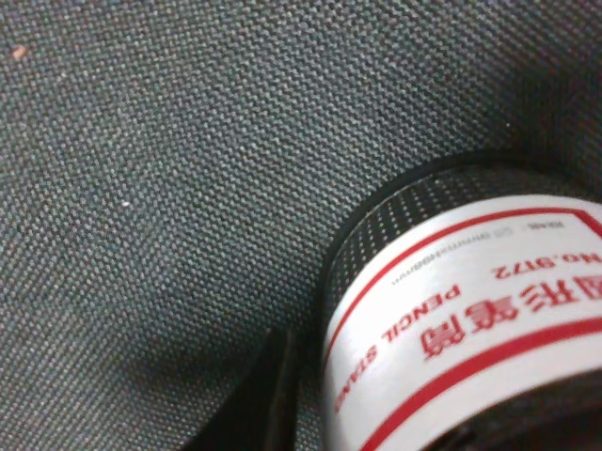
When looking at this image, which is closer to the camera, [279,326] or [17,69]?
[17,69]

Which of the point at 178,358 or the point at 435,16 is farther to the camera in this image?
the point at 178,358

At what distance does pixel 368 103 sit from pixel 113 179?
60 mm

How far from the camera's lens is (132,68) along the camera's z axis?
0.123 m

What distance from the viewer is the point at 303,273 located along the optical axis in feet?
0.465

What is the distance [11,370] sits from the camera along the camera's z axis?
0.480 ft

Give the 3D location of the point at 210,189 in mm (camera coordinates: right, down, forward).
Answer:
(-22, -9, 133)

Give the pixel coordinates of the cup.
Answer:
(470, 320)

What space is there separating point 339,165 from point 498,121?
0.124 feet

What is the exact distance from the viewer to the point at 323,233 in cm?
13.8

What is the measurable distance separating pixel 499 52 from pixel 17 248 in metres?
0.119

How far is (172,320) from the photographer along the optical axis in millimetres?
144

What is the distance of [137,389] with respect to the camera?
0.150 metres

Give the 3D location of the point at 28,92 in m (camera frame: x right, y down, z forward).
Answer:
(-0.059, -0.029, 0.123)

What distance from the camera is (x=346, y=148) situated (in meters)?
0.132

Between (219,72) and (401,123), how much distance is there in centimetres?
4.2

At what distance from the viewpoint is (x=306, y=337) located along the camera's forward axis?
0.148m
